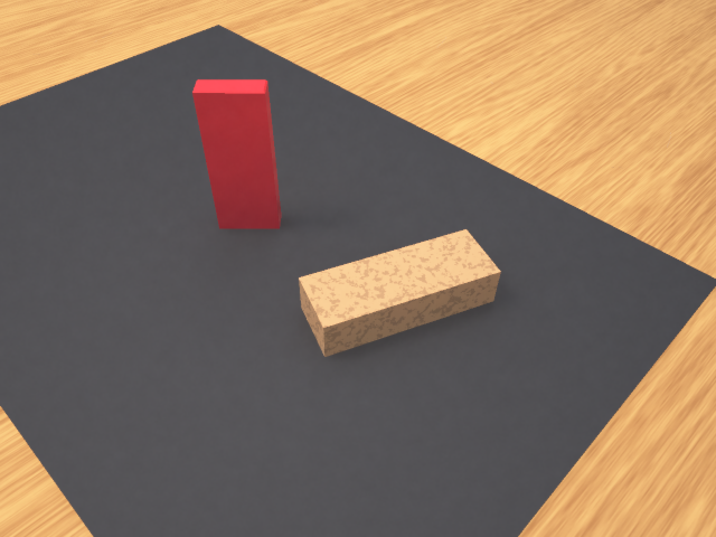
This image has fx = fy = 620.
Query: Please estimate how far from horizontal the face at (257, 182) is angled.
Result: 90°
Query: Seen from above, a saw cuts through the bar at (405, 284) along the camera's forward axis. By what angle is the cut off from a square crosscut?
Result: 23°
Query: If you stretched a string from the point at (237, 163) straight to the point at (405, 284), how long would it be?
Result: 10 cm
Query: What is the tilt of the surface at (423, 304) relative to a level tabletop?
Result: 90°
